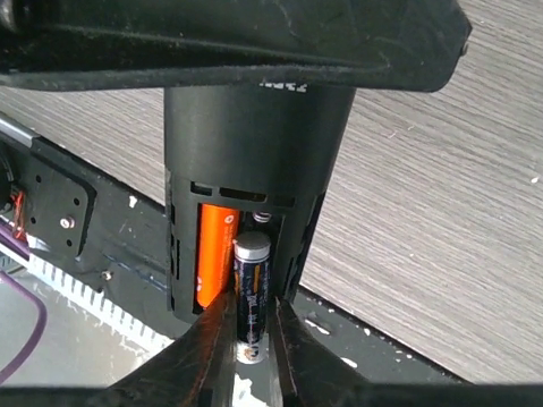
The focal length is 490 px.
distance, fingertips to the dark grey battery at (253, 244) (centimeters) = 3.0
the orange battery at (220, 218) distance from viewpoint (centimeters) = 12.1
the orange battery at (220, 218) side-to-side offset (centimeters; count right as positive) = -0.7
